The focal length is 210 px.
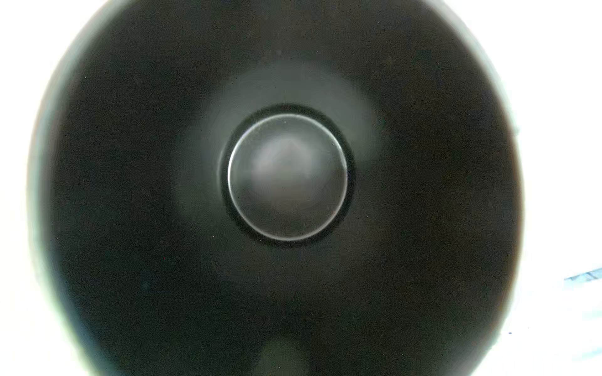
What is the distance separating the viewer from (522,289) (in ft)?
0.478

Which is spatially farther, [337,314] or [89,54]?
[337,314]

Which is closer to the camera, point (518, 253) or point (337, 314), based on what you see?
point (518, 253)

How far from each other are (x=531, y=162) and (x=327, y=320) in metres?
0.166

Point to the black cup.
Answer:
[130,195]

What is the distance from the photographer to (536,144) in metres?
0.135

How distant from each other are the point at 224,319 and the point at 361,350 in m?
0.042

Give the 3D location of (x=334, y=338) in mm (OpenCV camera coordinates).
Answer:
(12, 44, 64)

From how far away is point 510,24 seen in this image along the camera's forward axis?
128 millimetres

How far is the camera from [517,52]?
12.9cm

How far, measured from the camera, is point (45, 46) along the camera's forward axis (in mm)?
130

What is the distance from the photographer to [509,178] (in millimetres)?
52

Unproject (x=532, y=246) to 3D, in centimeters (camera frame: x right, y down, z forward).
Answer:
(16.1, 3.9, 14.1)

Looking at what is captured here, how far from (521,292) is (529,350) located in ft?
0.143

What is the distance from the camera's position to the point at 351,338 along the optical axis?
6.6 centimetres

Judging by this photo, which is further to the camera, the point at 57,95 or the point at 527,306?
the point at 527,306

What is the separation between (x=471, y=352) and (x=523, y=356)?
0.185 meters

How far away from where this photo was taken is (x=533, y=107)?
0.133 meters
